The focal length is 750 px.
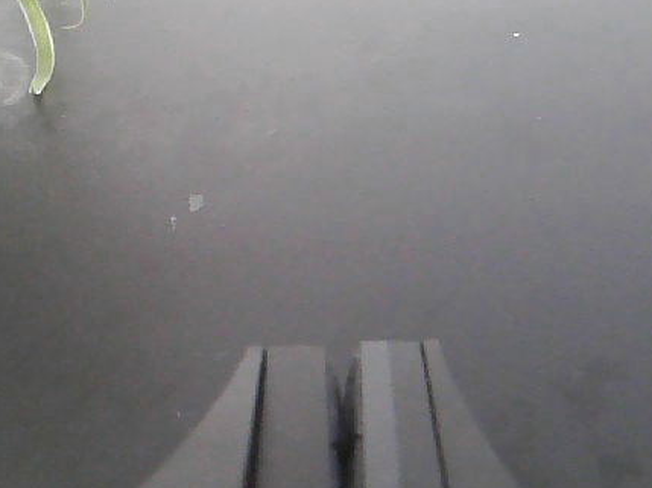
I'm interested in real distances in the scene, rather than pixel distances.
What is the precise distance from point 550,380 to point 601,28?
0.329 metres

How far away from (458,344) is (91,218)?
198 mm

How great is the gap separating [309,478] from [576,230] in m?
0.289

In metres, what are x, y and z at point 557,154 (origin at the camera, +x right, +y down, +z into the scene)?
(0.125, -0.049, 0.402)

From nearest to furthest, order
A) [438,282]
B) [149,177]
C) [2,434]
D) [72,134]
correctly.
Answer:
[2,434], [438,282], [149,177], [72,134]

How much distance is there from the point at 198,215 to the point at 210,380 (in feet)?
0.361

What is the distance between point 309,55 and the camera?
0.515 metres

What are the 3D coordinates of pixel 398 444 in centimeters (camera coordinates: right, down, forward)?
(0.9, 2.5, 9.3)

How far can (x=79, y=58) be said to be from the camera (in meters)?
0.532

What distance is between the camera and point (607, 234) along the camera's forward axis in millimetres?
347

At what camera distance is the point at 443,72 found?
48.4 cm

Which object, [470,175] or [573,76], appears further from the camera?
[573,76]

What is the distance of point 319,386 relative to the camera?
0.349ft

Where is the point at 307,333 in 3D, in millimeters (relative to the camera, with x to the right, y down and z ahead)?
(-8, 37, 313)

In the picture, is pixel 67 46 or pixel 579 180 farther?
pixel 67 46

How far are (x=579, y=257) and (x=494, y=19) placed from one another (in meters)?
0.268

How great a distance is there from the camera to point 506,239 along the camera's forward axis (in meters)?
0.350

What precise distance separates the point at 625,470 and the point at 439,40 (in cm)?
34.7

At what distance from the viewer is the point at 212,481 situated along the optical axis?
85 mm

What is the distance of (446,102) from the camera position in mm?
453

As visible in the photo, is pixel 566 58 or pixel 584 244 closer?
pixel 584 244

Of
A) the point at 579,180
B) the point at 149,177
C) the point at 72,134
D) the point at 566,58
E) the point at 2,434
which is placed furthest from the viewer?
the point at 566,58

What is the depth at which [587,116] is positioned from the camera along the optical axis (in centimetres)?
43.0
